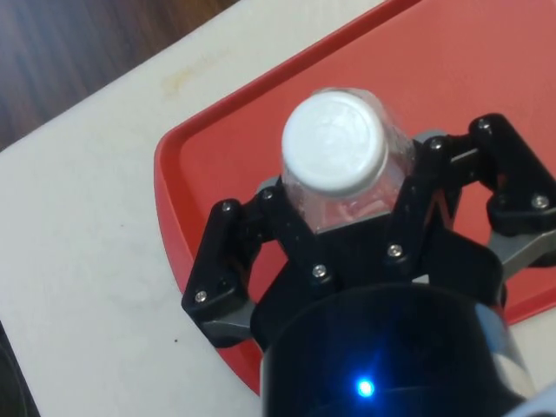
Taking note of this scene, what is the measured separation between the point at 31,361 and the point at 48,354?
2.0 cm

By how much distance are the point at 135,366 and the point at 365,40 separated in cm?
34.8

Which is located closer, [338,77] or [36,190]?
[338,77]

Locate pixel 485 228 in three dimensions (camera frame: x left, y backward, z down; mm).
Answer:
(-157, -405, 8)

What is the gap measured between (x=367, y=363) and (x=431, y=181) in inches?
2.75

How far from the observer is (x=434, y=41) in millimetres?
414

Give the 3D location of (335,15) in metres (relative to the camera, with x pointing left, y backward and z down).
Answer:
(-0.046, -0.433, -0.165)

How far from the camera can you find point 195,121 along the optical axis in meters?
0.46

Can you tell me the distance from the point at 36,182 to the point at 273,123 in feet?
0.79

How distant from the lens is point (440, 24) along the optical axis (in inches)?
16.22

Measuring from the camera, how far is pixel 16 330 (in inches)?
20.35

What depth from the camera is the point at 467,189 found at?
1.346 ft

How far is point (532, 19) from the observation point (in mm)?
396

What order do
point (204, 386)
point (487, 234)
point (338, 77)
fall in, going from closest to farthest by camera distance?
1. point (487, 234)
2. point (338, 77)
3. point (204, 386)

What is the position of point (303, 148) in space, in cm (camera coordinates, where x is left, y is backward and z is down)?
(-0.8, -17.3, -2.3)

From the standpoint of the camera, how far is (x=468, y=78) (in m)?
0.41

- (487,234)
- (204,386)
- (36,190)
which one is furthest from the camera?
(36,190)

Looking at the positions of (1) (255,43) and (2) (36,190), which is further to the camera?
(2) (36,190)

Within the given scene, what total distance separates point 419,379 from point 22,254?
494mm

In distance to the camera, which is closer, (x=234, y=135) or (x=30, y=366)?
(x=234, y=135)

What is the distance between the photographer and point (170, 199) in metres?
0.45

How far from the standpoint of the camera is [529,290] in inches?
15.63

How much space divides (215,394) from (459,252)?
369 mm
